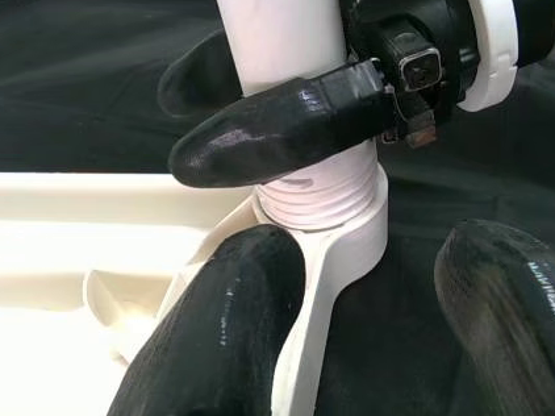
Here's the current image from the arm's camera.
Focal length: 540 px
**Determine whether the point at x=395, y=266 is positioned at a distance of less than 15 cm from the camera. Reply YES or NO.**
NO.

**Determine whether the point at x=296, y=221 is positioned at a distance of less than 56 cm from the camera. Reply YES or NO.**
YES.

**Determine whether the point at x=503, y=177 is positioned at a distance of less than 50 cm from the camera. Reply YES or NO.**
YES.

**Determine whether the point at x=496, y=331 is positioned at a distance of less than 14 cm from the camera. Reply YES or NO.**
YES.

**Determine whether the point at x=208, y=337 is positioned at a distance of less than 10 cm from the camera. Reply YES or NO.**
YES.

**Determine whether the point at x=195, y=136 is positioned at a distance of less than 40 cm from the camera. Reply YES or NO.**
YES.

